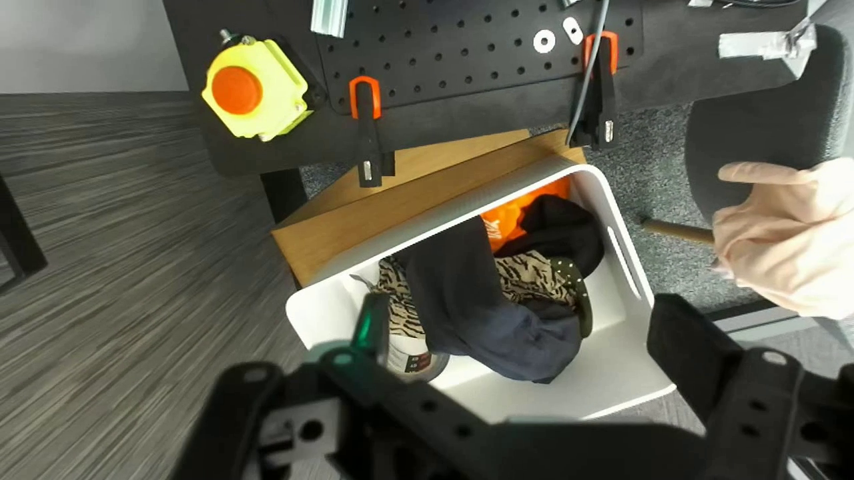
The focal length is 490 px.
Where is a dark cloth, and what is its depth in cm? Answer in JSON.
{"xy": [558, 225], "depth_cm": 60.5}
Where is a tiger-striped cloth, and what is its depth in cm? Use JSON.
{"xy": [529, 279], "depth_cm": 60.7}
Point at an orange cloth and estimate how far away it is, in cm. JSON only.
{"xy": [502, 219], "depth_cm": 63.1}
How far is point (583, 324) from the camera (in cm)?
61.8
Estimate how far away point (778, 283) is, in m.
0.559
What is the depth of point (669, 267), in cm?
134.2
